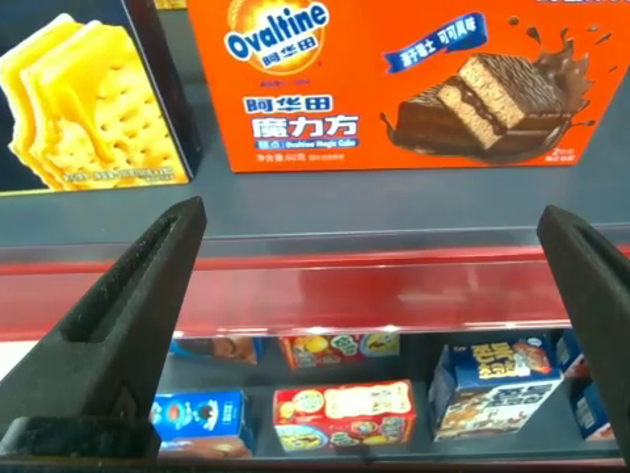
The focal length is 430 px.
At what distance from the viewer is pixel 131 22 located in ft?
0.53

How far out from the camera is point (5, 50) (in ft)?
0.55

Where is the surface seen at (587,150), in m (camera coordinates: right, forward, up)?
(0.146, 0.222, 0.046)

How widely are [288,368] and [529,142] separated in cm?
45.2

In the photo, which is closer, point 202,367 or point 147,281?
point 147,281

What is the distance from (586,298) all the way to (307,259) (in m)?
0.11

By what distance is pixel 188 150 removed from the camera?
0.22 meters

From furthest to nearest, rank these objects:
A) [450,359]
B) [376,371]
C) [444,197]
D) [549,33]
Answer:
[376,371], [450,359], [444,197], [549,33]

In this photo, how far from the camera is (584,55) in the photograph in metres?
0.17

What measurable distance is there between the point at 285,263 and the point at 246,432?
0.35 meters

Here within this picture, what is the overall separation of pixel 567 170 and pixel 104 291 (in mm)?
218

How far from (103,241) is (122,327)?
0.434 feet

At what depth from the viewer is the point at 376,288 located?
7.55 inches

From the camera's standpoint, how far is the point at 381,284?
0.19 metres

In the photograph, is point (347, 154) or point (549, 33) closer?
point (549, 33)

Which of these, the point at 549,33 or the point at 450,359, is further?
the point at 450,359

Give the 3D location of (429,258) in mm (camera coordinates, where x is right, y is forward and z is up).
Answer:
(51, 188, -10)

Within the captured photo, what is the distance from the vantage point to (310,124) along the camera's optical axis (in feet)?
0.65

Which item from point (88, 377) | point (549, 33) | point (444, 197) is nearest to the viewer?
point (88, 377)

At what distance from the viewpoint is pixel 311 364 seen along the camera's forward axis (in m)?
0.57

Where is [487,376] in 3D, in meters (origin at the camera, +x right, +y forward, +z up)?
(0.163, 0.396, -0.132)

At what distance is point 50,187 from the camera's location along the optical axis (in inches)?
8.67

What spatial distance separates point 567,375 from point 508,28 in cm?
50.6
